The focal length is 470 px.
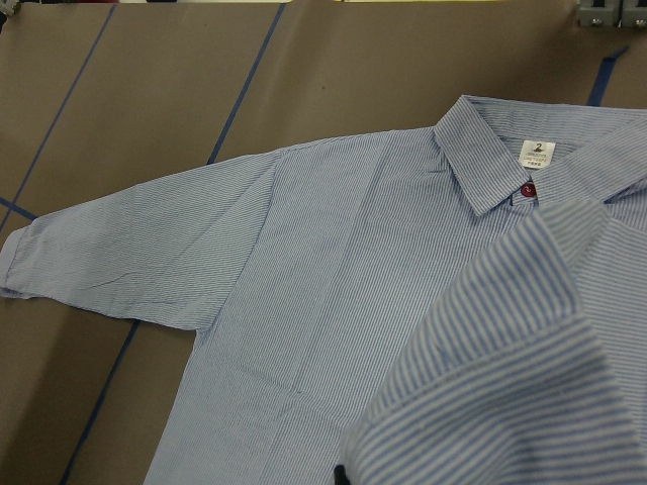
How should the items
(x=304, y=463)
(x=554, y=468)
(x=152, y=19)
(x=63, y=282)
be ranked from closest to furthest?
(x=554, y=468), (x=304, y=463), (x=63, y=282), (x=152, y=19)

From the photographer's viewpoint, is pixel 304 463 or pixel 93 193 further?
pixel 93 193

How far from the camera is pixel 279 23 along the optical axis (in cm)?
60.5

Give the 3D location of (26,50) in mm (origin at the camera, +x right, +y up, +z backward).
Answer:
(-602, 386, -939)

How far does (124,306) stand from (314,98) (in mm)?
342

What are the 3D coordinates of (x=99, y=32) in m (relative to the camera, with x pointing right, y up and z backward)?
(-0.396, 0.367, -0.820)

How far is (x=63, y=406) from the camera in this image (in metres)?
0.577

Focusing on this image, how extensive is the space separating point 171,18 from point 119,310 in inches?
18.02

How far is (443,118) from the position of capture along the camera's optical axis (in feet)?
1.467

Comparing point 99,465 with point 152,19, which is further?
point 152,19

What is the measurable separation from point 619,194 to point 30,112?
0.926 metres

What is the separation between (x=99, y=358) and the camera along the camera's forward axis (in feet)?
1.881

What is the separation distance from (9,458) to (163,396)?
26.8cm

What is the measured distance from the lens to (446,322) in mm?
165

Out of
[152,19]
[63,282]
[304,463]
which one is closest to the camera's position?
[304,463]

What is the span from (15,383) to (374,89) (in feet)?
2.001

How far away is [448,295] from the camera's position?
0.557 ft

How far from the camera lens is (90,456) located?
0.532 metres

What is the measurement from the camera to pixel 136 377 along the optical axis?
21.07 inches

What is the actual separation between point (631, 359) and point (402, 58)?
0.352 meters

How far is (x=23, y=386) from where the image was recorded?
2.053 ft

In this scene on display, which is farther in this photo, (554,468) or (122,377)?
(122,377)

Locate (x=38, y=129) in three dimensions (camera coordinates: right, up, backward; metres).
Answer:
(-0.500, 0.195, -0.816)
